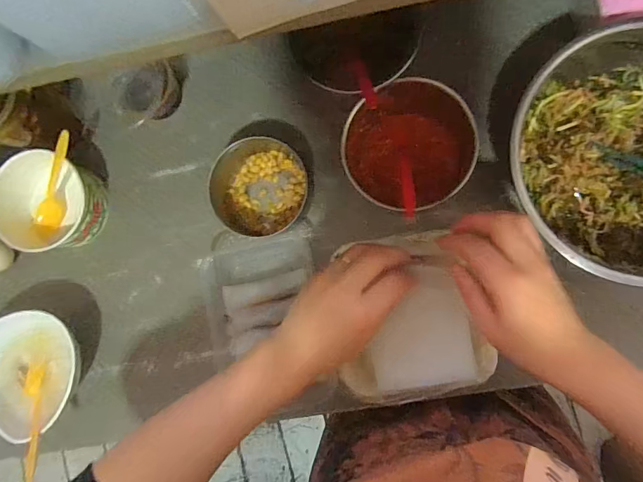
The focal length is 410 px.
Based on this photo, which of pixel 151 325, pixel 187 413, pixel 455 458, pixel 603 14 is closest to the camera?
pixel 455 458

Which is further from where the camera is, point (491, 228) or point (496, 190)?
point (496, 190)

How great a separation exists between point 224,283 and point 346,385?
163mm

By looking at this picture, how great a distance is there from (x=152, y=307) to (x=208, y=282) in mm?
88

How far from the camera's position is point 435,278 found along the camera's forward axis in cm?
37.2

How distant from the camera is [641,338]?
384 millimetres

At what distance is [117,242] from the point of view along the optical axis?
19.19 inches

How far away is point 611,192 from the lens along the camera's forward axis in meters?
0.367

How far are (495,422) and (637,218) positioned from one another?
23.9cm

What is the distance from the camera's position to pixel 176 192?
1.584 feet

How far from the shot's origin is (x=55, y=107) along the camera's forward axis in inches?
17.86

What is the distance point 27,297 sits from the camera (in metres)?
0.517

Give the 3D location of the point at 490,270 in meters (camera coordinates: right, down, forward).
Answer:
(0.120, 0.021, 0.283)

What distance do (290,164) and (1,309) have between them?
368 millimetres

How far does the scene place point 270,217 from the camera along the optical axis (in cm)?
45.7

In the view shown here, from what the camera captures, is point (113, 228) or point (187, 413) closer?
point (187, 413)

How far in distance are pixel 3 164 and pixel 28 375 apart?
0.725 feet

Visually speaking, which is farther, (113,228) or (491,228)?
(113,228)

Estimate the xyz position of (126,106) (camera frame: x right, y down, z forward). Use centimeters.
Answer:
(-20.2, -14.1, 45.5)

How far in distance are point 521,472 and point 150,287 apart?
404 millimetres

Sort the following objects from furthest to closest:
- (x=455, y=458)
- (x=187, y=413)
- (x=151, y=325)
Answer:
(x=151, y=325) > (x=187, y=413) > (x=455, y=458)

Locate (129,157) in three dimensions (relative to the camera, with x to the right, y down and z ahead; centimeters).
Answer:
(-21.1, -9.3, 48.1)

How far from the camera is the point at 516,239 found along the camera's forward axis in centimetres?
29.7
